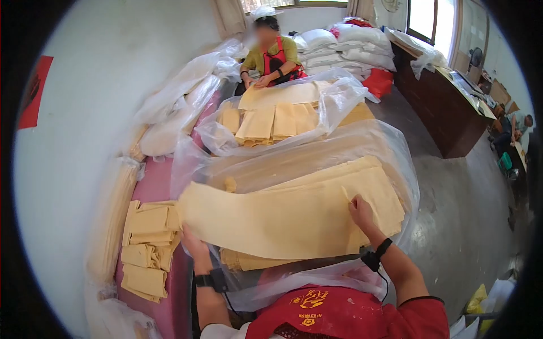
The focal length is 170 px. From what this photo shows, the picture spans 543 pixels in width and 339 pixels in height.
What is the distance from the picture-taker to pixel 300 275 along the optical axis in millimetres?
464

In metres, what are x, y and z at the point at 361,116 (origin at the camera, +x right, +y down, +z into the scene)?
(0.506, -0.334, 0.908)

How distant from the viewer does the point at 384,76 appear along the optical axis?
67.28 inches

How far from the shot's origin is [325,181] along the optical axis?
2.145 ft

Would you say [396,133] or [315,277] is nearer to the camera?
[315,277]

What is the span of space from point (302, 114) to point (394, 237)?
2.497 ft

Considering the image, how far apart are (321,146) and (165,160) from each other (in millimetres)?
824

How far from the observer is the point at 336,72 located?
1.110 metres

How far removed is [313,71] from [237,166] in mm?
1695

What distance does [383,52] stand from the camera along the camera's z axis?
1.402 meters

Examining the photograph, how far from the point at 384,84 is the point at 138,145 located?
2.513 m

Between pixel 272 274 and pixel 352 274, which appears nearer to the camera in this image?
pixel 352 274

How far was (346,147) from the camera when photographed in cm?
79.3

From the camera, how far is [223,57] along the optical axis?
132.7 centimetres

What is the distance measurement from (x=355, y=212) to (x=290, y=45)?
1258 mm

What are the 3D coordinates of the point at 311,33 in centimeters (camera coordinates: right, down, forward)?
(41.7, -167.7, 155.7)

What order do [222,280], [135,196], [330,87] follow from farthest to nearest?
[330,87], [135,196], [222,280]

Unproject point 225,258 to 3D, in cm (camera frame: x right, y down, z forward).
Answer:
(-19.7, 33.1, 58.4)

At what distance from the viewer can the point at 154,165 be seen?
804 mm

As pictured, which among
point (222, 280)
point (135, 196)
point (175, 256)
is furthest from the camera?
point (135, 196)

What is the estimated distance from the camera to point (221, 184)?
0.792m

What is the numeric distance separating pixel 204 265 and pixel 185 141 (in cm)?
57.0

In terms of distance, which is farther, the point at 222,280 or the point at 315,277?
the point at 315,277
